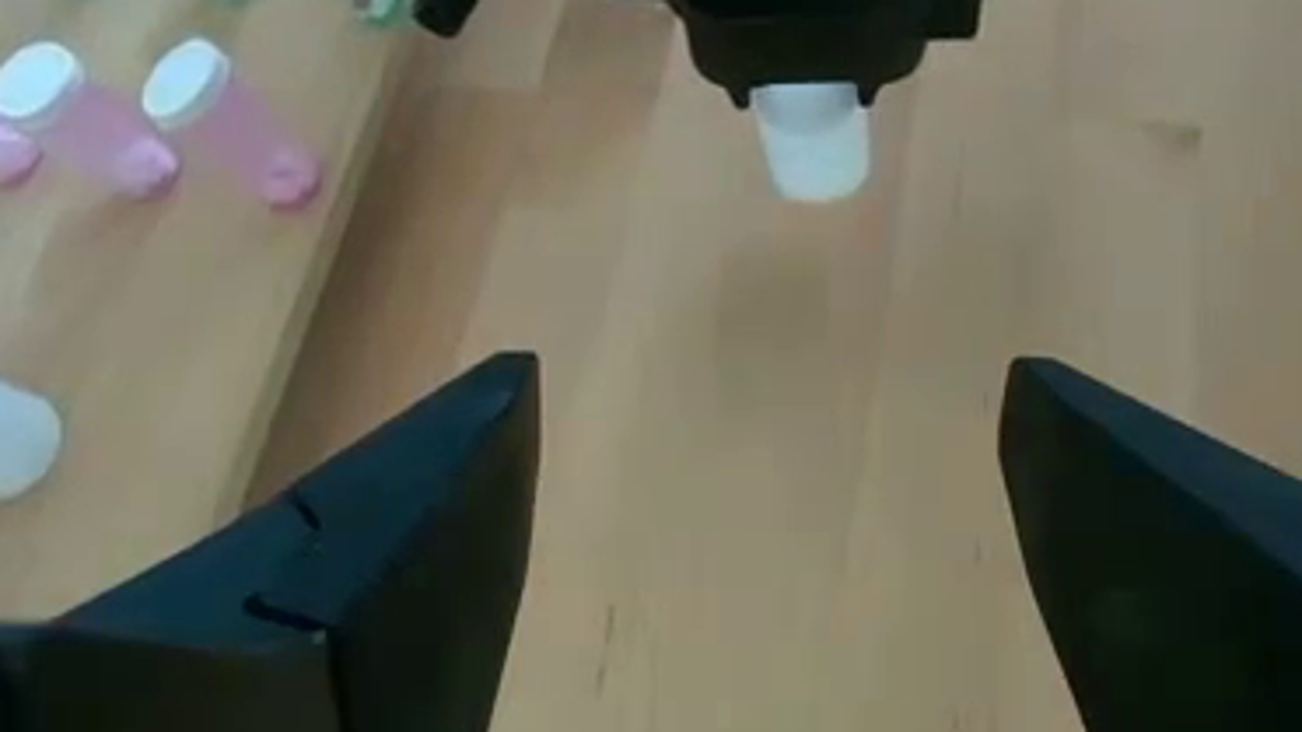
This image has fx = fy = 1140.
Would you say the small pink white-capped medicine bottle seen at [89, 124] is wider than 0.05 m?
No.

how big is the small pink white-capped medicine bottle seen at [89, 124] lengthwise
Around 0.064 m.

